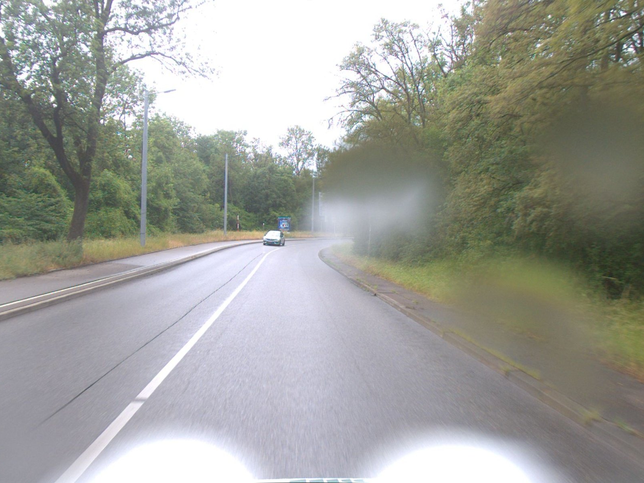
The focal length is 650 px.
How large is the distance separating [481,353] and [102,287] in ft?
38.3

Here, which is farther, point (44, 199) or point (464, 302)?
point (44, 199)

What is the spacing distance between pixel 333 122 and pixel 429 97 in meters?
5.77

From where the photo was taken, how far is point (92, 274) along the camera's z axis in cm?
2111

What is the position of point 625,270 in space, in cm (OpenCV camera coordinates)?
(756, 68, 1637)

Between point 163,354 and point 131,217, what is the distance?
39617 mm

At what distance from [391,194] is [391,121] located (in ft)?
24.4

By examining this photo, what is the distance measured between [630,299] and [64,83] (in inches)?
717

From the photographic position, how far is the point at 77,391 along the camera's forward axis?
637 centimetres

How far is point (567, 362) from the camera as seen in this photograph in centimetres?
799

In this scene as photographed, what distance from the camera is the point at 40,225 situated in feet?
112

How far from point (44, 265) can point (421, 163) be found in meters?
16.8

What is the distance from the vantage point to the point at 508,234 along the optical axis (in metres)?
18.8

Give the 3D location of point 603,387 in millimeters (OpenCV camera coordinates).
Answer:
(2807, 1390, 6565)

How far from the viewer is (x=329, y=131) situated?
125ft

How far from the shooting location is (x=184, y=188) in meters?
63.0

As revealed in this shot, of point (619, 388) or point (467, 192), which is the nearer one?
point (619, 388)

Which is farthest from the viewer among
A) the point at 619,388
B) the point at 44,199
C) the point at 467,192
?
the point at 44,199

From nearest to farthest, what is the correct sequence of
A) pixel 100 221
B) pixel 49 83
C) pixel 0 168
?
1. pixel 49 83
2. pixel 0 168
3. pixel 100 221

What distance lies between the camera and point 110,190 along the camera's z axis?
141ft

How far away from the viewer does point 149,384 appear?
22.2 ft

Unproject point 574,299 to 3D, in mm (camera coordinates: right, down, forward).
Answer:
(5967, 1302, 15502)

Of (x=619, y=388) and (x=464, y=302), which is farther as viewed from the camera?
(x=464, y=302)
